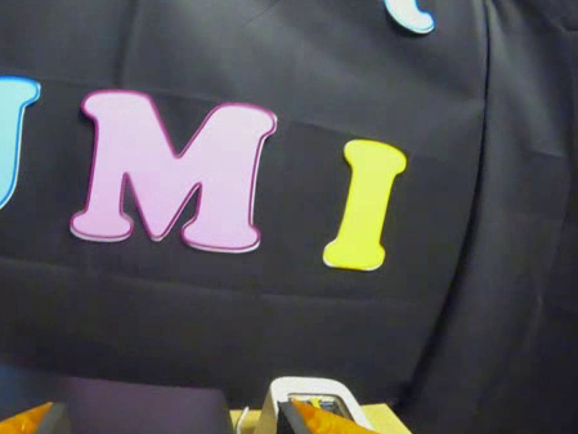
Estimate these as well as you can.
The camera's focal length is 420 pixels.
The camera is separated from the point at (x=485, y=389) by 37.0 in.
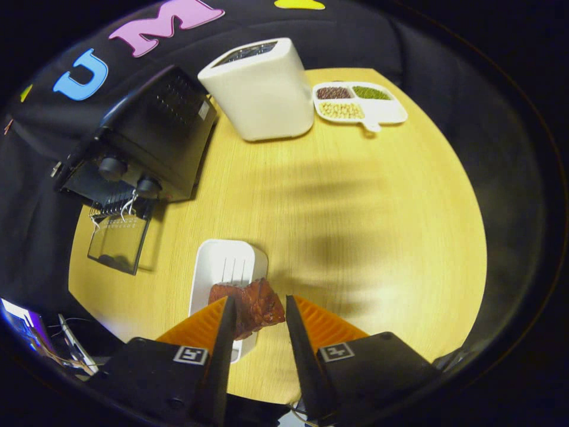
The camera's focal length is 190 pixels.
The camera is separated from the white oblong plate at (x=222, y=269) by 8.9 in.
